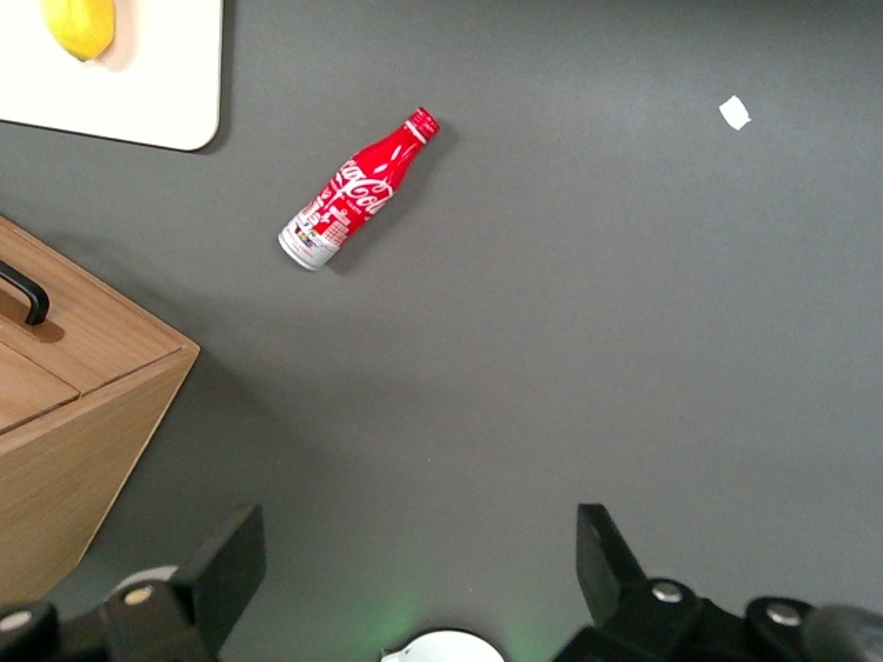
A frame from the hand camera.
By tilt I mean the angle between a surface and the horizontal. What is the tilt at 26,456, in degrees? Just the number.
87
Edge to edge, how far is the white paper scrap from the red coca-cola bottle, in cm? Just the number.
26.6
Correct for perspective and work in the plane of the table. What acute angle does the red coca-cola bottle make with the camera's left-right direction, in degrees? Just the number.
43
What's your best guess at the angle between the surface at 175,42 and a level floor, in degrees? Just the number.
1
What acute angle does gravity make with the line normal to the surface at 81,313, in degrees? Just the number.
90
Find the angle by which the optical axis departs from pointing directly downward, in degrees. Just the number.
15
